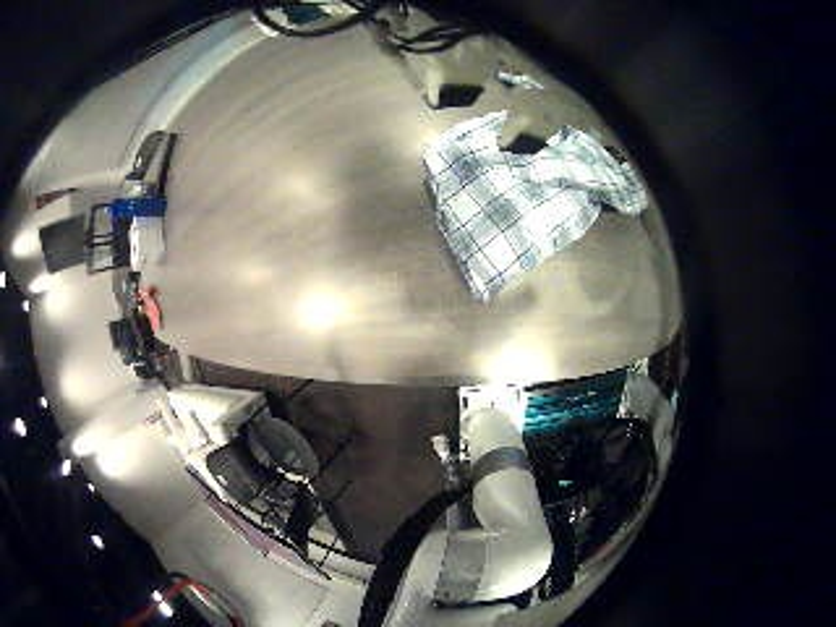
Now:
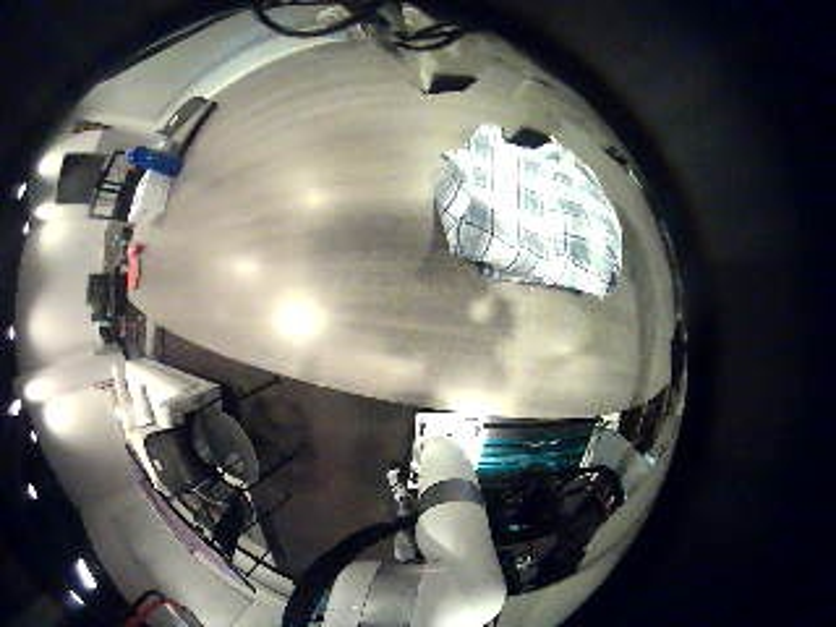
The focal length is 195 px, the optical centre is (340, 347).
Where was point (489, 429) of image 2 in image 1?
[529, 392]
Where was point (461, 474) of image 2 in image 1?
[509, 439]
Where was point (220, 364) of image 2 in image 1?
[260, 377]
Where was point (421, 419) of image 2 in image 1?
[463, 393]
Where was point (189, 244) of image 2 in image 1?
[201, 276]
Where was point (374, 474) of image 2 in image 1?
[426, 450]
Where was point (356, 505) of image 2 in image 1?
[414, 480]
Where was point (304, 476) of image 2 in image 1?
[360, 461]
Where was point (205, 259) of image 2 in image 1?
[221, 288]
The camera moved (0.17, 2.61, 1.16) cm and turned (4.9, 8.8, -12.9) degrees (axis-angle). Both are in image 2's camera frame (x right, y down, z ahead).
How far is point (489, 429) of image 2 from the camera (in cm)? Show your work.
Match in image 1: (529, 392)
Lens distortion: too large to triangulate
Depth by eye ≈ 28.9 cm
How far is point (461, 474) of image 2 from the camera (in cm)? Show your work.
Match in image 1: (509, 439)
Lens distortion: too large to triangulate
Depth by eye ≈ 21.5 cm
